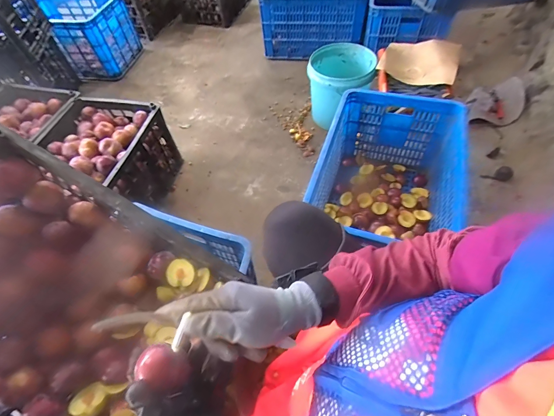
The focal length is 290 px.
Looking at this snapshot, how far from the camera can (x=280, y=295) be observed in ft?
1.009

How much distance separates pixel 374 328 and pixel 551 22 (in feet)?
5.066

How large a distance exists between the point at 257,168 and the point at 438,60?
2.932 feet

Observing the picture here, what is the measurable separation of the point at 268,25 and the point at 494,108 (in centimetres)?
113.1

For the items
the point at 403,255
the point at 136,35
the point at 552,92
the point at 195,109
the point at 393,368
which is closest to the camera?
the point at 393,368

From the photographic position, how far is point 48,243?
491 mm

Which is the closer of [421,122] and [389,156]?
[421,122]

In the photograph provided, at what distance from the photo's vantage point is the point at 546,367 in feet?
0.478

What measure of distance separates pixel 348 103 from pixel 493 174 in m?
0.621

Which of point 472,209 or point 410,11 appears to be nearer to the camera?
point 472,209

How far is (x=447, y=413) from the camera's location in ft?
0.597

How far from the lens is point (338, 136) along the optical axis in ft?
3.630

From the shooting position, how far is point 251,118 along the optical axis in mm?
1419

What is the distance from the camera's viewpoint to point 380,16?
125.6 centimetres

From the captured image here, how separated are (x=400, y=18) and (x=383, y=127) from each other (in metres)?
0.534

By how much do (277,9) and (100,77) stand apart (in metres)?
1.070

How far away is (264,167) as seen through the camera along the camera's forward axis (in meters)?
1.221

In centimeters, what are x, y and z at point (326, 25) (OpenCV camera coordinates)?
(24.5, -89.8, 145.0)

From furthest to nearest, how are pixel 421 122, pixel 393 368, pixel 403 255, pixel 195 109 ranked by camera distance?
pixel 195 109, pixel 421 122, pixel 403 255, pixel 393 368

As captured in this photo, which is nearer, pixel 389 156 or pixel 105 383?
pixel 105 383

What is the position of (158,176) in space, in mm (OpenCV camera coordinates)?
(-454, -122, 1128)

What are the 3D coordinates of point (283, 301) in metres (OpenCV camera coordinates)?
(0.007, 0.097, 0.304)

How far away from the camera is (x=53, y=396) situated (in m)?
0.469
